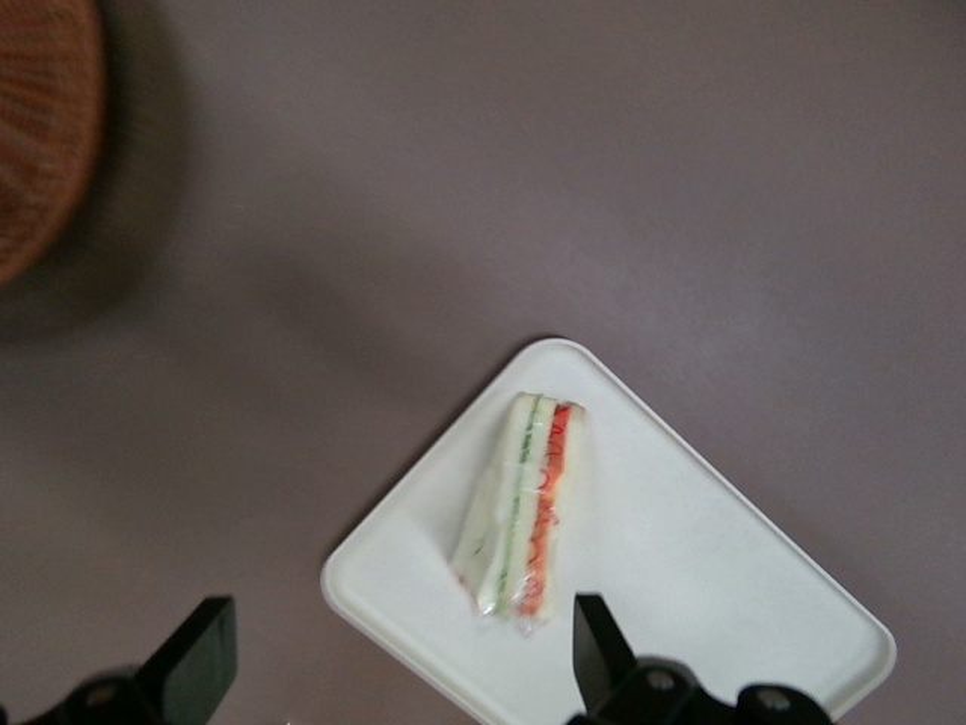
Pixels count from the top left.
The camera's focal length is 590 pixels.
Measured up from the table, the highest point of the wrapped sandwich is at 4.3 cm.
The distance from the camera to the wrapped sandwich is 38.6 cm.
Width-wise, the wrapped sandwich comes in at 6.2 cm.
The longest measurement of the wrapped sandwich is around 15.3 cm.
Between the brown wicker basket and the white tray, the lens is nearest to the brown wicker basket.
